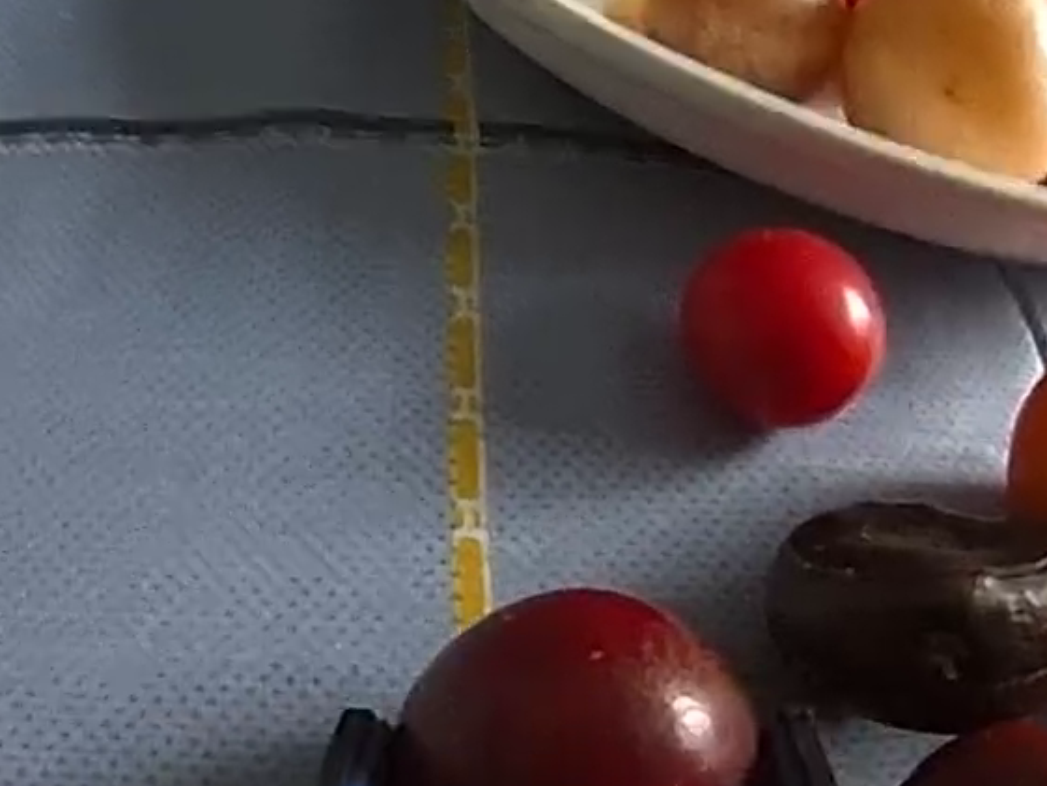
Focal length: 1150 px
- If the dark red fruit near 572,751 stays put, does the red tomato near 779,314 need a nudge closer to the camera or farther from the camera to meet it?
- Closer.
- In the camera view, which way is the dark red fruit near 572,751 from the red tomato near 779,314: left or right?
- Left.
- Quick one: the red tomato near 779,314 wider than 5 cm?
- No.
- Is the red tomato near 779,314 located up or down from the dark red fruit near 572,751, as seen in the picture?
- Up.
